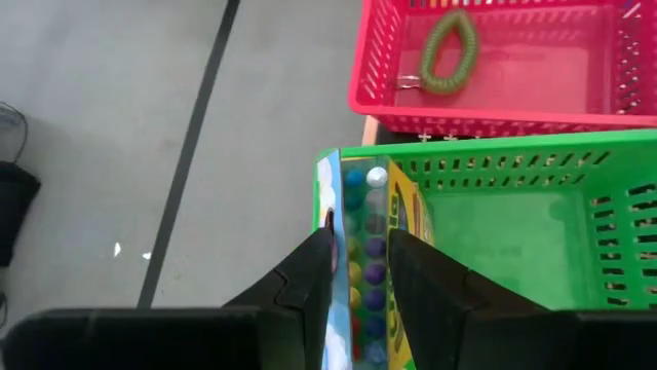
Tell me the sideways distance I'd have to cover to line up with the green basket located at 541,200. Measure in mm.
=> Right by 109 millimeters.
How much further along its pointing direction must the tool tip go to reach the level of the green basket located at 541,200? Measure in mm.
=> Around 77 millimeters.
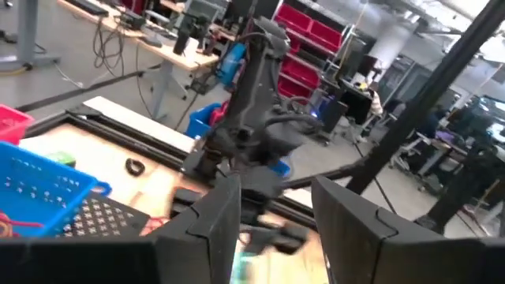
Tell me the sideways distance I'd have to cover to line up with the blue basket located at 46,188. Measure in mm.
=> Left by 246 millimeters.
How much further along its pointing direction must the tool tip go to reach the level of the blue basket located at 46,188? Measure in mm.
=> Around 154 millimeters.
